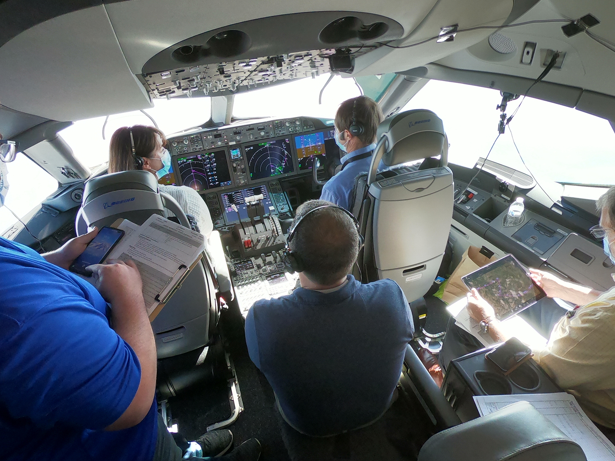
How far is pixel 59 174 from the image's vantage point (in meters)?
2.81

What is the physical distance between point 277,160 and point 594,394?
287cm

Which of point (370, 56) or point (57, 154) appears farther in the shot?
point (57, 154)

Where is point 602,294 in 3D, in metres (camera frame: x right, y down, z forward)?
(1.15, 0.25, 1.36)

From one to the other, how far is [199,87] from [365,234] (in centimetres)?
133

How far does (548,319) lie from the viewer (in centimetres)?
198

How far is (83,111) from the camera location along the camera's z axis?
1.49m

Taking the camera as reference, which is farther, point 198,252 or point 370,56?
point 370,56

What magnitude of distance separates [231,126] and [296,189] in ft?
3.27

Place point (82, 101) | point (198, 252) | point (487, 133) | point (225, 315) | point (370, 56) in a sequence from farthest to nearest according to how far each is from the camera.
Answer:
point (487, 133), point (225, 315), point (370, 56), point (82, 101), point (198, 252)

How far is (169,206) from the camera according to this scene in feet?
5.30

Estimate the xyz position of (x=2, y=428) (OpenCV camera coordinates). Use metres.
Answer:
(-0.62, 0.40, 0.64)

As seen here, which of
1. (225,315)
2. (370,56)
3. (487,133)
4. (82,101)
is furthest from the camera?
(487,133)

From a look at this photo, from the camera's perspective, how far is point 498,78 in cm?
236

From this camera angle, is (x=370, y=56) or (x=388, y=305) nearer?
(x=388, y=305)

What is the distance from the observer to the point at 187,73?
56.8 inches

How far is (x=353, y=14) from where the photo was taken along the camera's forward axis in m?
1.19

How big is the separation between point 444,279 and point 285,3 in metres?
2.84

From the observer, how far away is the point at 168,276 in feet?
3.20

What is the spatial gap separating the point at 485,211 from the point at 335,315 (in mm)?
2454

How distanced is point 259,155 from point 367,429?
2.58 m

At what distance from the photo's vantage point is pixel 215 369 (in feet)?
7.02

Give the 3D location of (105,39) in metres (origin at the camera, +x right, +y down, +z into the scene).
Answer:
(-0.60, -0.57, 0.94)
